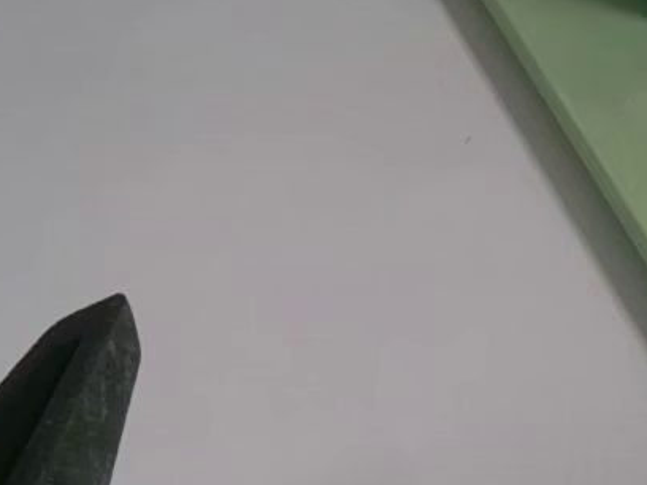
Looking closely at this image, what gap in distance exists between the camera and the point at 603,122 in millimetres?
274

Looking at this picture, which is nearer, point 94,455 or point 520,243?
point 94,455

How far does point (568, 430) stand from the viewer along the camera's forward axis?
231mm

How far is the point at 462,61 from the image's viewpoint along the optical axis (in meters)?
0.291

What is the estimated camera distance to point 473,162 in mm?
272

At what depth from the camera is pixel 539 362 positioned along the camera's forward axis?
241 millimetres

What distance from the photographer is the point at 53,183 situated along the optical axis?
273 mm

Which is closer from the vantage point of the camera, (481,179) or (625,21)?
(481,179)

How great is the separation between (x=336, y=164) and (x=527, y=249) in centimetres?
5.5

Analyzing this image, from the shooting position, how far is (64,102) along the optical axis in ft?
0.939

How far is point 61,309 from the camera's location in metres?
0.253

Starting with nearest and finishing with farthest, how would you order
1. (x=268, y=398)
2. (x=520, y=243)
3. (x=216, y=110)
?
(x=268, y=398)
(x=520, y=243)
(x=216, y=110)

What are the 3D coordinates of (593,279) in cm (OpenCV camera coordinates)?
(6.8, 0.9, 25.2)

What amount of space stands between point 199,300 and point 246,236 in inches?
0.82

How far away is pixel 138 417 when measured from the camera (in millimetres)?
237

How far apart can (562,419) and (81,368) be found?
151 mm

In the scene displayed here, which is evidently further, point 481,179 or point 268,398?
point 481,179

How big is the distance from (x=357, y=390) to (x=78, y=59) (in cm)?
12.5

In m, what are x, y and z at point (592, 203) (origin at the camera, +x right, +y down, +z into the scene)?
(0.071, -0.010, 0.265)

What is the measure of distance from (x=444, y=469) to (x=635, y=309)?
6.4cm

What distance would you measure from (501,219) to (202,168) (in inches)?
3.10

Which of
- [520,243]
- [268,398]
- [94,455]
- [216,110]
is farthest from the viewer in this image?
[216,110]

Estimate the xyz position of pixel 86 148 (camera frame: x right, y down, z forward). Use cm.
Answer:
(-6.0, -2.4, 27.8)
